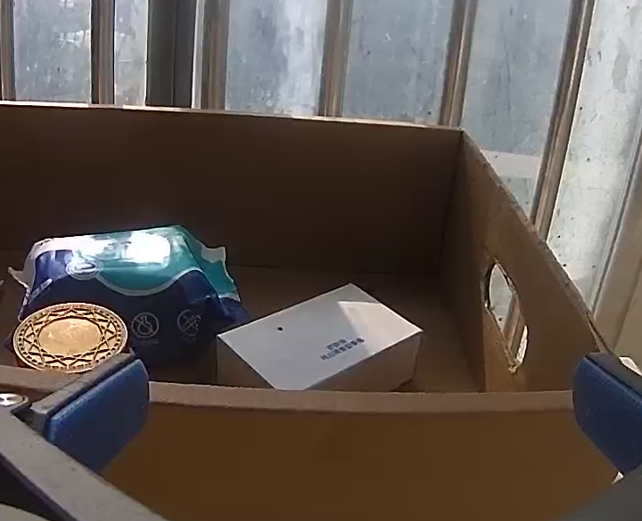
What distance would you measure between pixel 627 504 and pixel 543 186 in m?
0.707

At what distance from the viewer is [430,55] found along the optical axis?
2.290ft

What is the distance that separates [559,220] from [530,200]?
0.283ft

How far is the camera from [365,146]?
0.468m

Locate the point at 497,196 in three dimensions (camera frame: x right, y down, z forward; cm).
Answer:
(10.8, -3.8, 39.2)

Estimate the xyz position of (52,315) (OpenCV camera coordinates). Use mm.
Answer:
(-133, 29, 309)

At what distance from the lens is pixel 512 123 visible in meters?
0.734

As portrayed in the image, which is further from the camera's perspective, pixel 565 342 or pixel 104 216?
pixel 104 216

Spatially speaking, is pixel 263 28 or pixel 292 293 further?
pixel 263 28

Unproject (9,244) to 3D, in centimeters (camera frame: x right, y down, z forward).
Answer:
(-24.3, -0.8, 47.6)

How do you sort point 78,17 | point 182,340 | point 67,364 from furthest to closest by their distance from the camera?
point 78,17, point 182,340, point 67,364

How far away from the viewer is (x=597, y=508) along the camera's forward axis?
0.211ft

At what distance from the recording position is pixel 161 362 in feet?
1.201

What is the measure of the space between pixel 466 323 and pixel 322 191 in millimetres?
139

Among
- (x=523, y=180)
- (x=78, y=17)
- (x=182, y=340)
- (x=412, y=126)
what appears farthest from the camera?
(x=523, y=180)

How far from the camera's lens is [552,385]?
0.292 metres

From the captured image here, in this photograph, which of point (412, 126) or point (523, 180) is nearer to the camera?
point (412, 126)

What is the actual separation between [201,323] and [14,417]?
292mm

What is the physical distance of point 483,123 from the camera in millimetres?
734

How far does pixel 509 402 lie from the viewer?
0.214 metres

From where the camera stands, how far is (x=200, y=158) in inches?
17.94

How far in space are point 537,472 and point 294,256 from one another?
0.301m

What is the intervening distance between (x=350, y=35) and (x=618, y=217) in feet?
1.440
